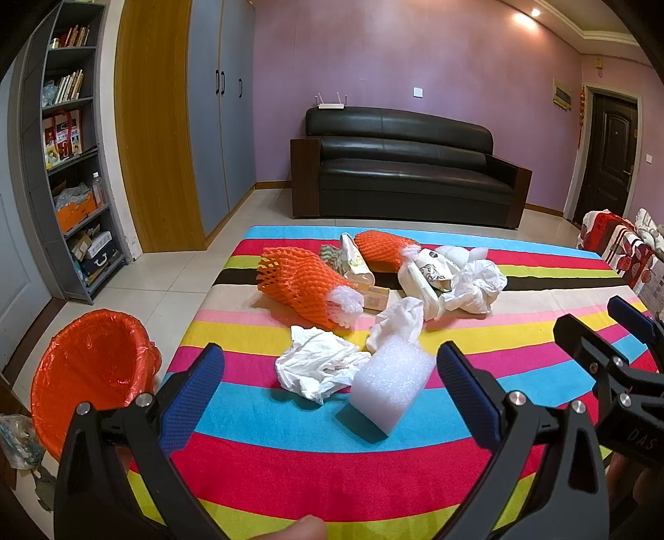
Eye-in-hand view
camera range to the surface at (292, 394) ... 0.238 metres
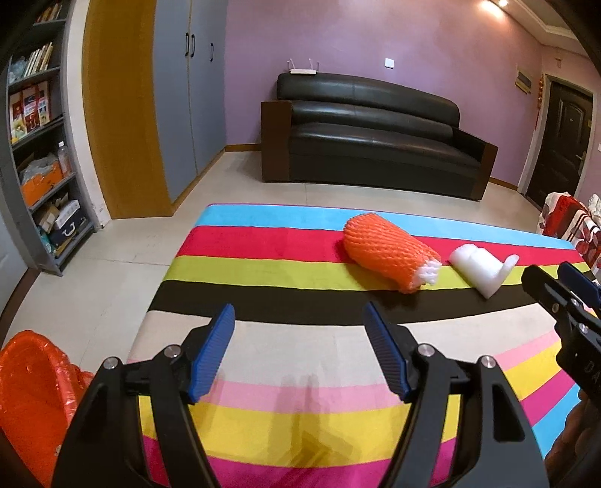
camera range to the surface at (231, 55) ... 1.461 metres
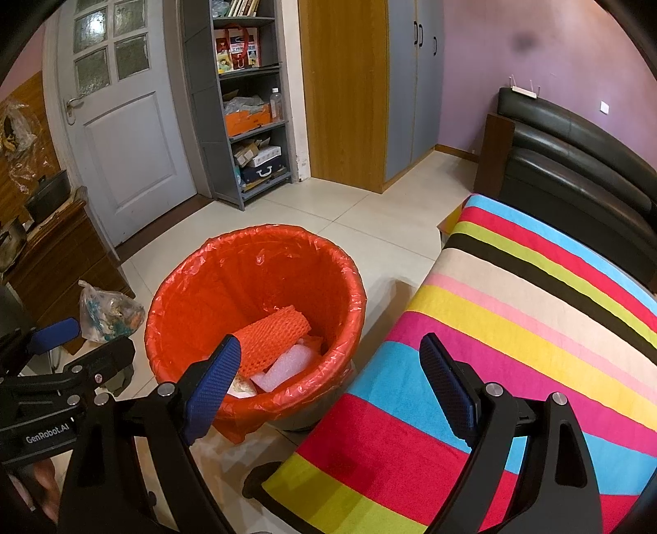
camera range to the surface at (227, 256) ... 0.361 metres
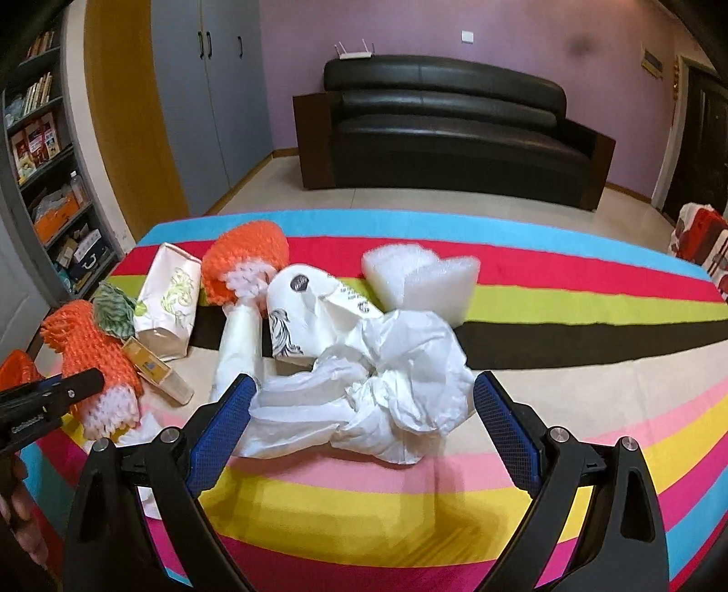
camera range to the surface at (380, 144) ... 1.221 metres
